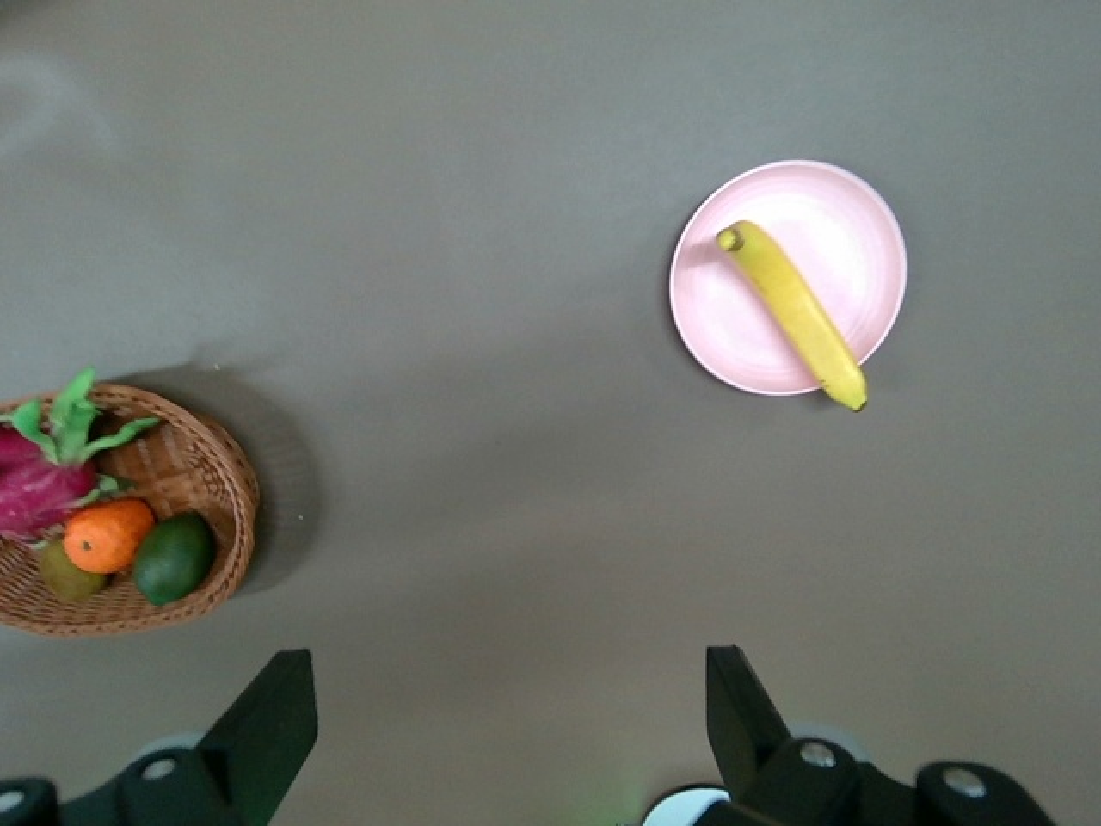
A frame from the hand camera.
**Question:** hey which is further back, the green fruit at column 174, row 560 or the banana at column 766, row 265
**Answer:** The green fruit is further away.

